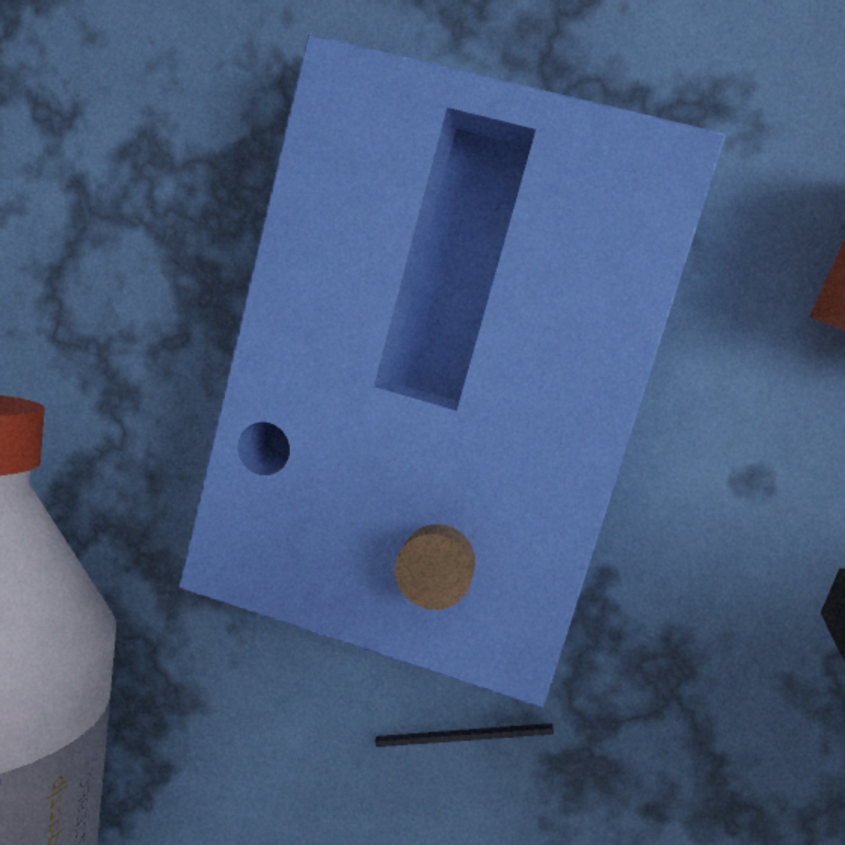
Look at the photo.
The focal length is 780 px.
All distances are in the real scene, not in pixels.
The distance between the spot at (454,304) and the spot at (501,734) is 4.2 inches.
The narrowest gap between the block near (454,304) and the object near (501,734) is 0.6 inches.
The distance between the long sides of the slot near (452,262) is 0.7 inches.
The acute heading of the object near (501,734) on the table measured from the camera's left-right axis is 9°.
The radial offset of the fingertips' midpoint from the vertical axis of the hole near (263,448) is 1.8 inches.
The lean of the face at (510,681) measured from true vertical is 90°.
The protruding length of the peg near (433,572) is 0.3 inches.
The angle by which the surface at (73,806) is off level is 85°.
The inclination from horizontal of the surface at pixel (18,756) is 59°.
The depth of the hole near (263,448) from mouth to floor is 0.7 inches.
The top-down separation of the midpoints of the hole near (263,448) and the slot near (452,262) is 2.3 inches.
